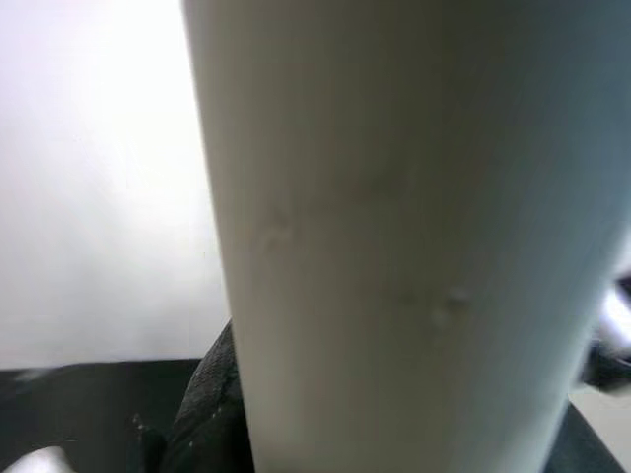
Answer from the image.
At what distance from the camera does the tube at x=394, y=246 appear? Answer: Around 5.0 cm
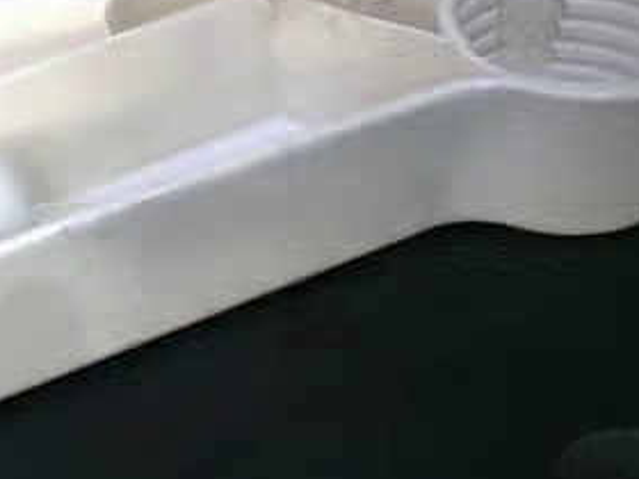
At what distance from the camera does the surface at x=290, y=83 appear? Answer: Around 16.9 cm
